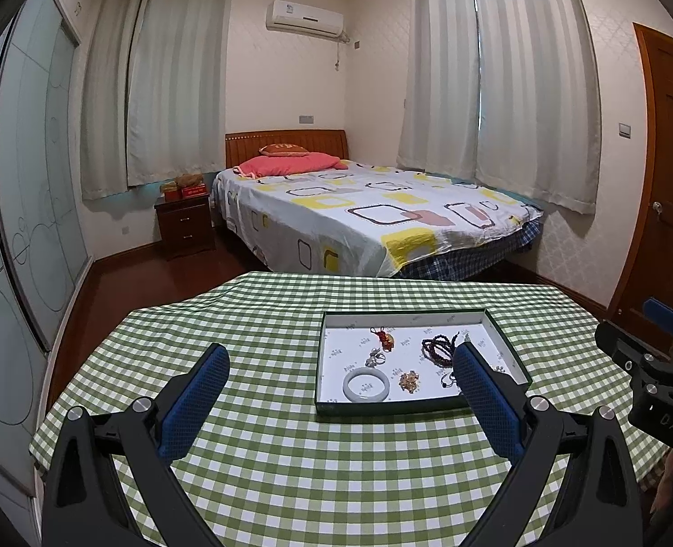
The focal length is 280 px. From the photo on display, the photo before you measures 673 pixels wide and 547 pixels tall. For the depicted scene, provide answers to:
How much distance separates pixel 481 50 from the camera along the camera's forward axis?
4.292ft

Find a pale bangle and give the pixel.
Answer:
[367,385]

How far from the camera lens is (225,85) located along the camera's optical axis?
1863mm

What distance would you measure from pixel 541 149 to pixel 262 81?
2.475m

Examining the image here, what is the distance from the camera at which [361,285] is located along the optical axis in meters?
0.706

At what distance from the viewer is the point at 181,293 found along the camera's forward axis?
1568 mm

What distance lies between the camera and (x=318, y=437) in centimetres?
31.4

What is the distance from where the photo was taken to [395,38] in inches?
74.89

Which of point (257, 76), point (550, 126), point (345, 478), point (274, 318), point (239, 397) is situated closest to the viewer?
point (345, 478)

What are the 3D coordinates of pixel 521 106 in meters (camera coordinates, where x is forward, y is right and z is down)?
(1.244, 1.192, -1.075)

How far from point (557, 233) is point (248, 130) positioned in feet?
8.954

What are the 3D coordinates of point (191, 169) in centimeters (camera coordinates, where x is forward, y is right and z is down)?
(203.4, -125.8, -89.3)

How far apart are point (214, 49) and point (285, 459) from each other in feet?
9.079

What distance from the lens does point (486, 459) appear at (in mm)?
257

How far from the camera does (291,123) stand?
2543 mm

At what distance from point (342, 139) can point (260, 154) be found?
100.1 cm

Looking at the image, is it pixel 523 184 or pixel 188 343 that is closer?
pixel 188 343

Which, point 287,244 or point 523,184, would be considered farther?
point 523,184

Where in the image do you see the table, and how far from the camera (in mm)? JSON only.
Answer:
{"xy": [297, 474], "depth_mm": 264}
